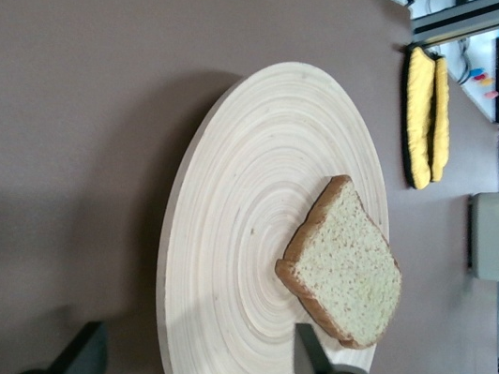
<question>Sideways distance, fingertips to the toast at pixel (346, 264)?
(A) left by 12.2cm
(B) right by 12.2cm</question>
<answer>B</answer>
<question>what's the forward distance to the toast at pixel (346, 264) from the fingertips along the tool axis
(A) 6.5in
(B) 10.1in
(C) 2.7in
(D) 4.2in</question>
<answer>A</answer>
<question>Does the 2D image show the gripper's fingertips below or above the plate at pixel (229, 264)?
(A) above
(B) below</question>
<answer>B</answer>
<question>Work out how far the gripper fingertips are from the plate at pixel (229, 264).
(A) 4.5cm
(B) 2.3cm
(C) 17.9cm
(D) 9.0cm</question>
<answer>D</answer>
